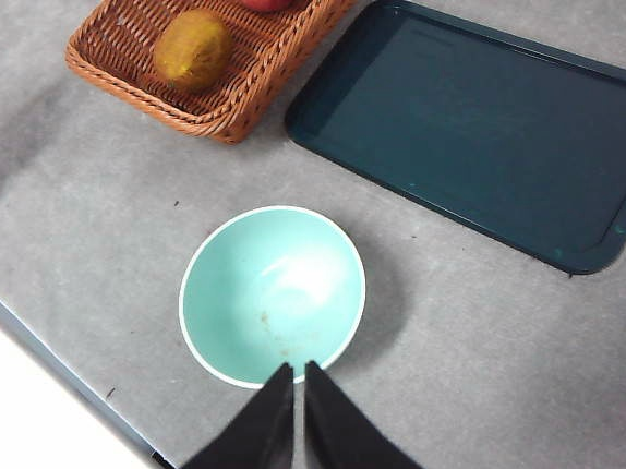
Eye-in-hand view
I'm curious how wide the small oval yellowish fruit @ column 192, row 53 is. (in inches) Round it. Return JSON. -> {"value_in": 3}
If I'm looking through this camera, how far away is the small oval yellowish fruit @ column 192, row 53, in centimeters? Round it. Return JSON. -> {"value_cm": 40}
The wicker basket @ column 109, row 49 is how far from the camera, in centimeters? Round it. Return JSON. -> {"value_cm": 45}
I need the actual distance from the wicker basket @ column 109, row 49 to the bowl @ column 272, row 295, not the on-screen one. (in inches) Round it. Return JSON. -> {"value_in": 11}
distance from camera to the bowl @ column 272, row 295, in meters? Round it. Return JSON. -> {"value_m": 0.36}
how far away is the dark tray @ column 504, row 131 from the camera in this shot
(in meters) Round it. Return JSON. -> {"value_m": 0.37}
